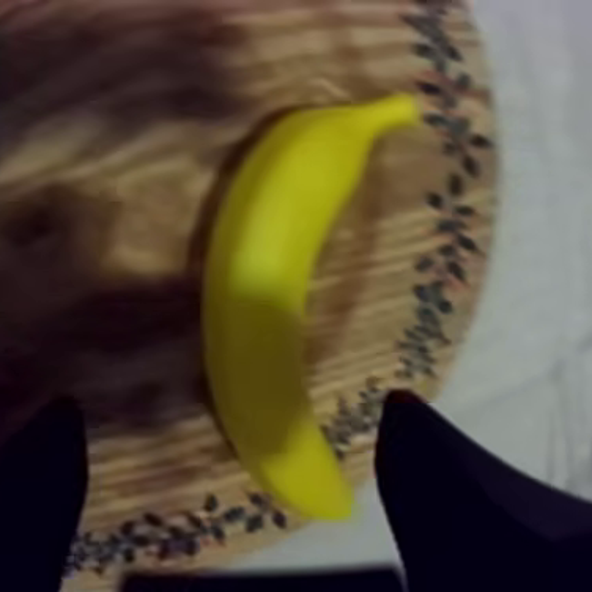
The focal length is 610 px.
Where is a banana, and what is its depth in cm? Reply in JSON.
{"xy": [296, 180], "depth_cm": 18.1}
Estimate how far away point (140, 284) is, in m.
0.209
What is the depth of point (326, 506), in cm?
20.6
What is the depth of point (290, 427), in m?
0.194
